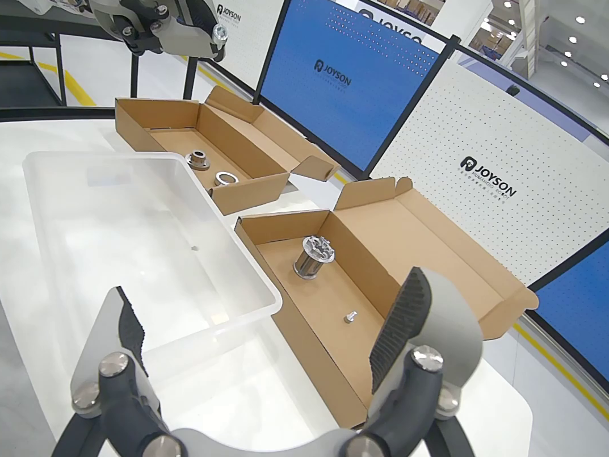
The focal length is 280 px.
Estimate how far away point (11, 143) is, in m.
0.423
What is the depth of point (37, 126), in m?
0.474
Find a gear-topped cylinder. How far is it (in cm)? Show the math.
Pixel: (312, 256)
Edges: (295, 271), (327, 240)
Size in the image = sqrt((327 - 295)^2 + (271 - 240)^2) = 45 px
Physical size ≈ 7.4 cm
Distance = focal length * physical size / size in the image = 280 * 7.4 / 45 = 46.0 cm
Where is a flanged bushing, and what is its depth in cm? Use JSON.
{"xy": [198, 159], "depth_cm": 56.3}
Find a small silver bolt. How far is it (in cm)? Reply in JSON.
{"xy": [219, 32], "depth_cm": 21.4}
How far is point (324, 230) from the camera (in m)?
0.546
